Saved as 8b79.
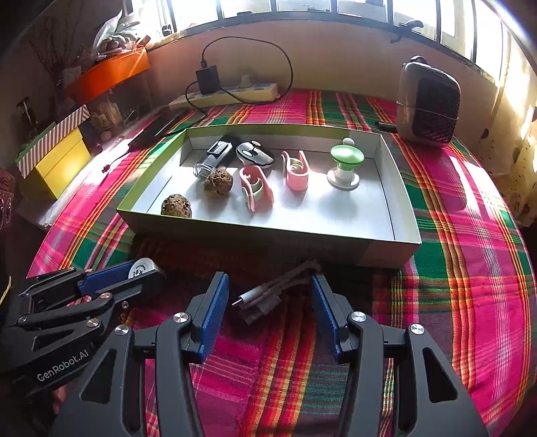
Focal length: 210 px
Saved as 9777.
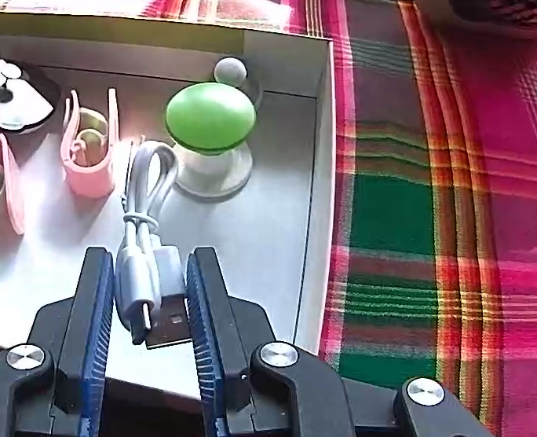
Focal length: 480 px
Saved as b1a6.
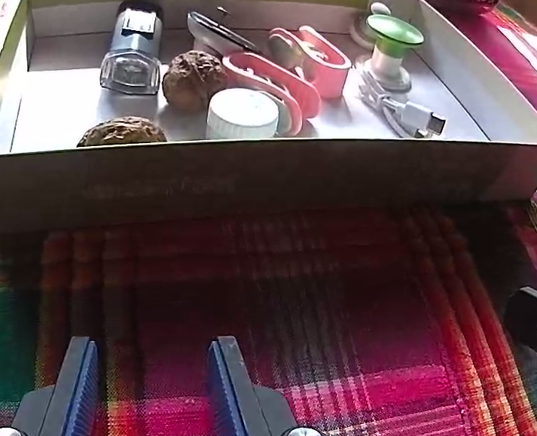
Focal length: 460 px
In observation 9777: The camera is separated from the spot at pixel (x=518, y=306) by 17.9 cm.
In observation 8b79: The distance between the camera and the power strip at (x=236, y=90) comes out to 37.9 cm.
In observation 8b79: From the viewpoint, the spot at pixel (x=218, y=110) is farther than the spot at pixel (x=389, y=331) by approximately 29.9 cm.
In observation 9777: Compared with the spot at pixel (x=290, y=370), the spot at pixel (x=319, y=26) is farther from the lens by 17.2 cm.
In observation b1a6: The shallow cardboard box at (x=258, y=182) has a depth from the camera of 15.0 cm.
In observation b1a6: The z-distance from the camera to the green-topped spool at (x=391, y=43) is 22.9 cm.
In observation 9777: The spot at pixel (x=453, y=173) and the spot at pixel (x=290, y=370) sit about 15.7 cm from each other.
